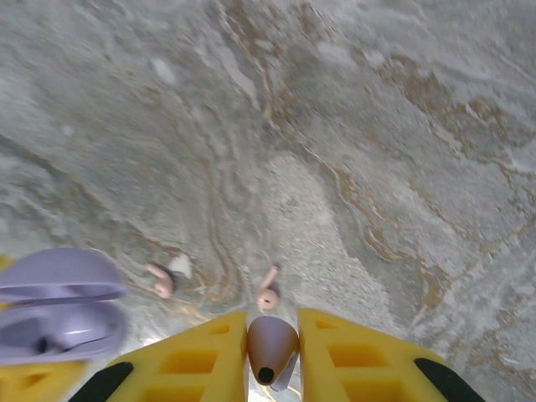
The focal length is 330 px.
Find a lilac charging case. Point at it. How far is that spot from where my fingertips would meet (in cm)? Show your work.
Where the fingertips would meet: at (273, 324), depth ≈ 9.4 cm
Lilac charging case: at (47, 284), depth ≈ 12.0 cm
Ahead = object depth − fingertip depth = 12.0 − 9.4 = 2.6 cm
Right of the fingertips ≈ -8.4 cm
Down from the fingertips ≈ -0.5 cm
Straight-line distance = √(ahead² + right² + down²) = √(2.6² + (-8.4)² + (-0.5)²) = 8.8 cm
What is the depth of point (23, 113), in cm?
33.4
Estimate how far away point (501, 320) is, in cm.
22.5
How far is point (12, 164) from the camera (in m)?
0.330
